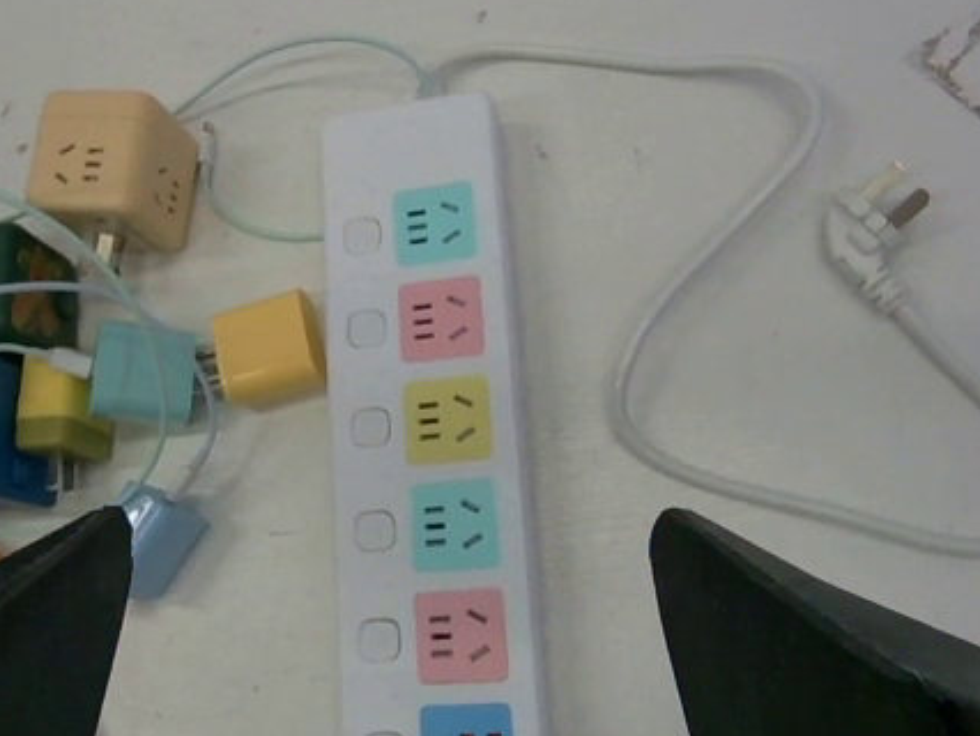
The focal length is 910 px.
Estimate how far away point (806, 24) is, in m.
0.393
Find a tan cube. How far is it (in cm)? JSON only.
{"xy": [111, 157], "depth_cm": 38.9}
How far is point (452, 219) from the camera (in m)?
0.374
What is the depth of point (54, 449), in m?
0.390
